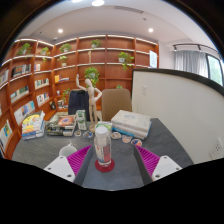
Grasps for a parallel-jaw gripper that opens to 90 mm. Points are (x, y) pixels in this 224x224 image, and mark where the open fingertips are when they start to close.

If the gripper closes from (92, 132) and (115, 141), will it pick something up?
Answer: Yes

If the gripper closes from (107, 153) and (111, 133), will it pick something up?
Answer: No

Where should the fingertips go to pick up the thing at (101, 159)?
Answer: [[91, 139], [113, 137]]

